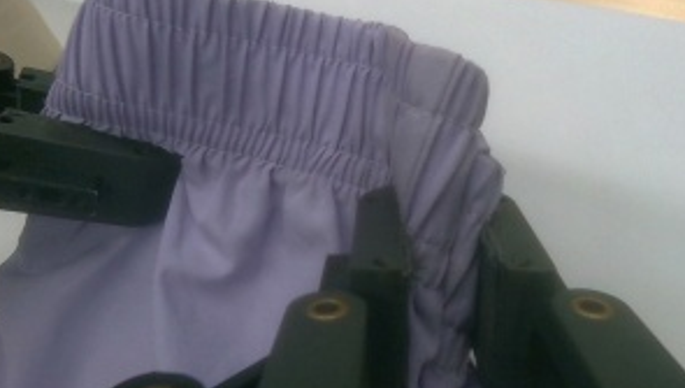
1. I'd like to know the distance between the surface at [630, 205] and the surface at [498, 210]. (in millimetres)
131 mm
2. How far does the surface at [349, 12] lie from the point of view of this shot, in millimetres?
318 mm
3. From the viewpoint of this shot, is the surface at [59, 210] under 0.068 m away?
no
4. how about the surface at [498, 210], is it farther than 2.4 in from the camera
yes
